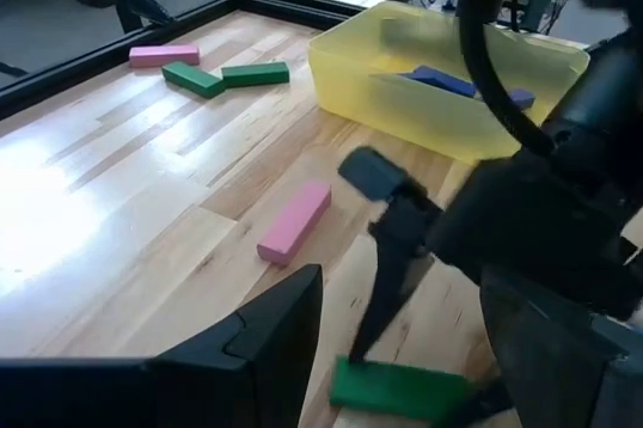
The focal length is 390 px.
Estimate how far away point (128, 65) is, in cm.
46.0
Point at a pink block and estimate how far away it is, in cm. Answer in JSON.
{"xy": [285, 238], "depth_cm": 27.3}
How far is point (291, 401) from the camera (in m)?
0.078
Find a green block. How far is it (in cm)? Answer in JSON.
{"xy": [183, 74], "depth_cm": 42.8}
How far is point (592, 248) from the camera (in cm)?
12.1
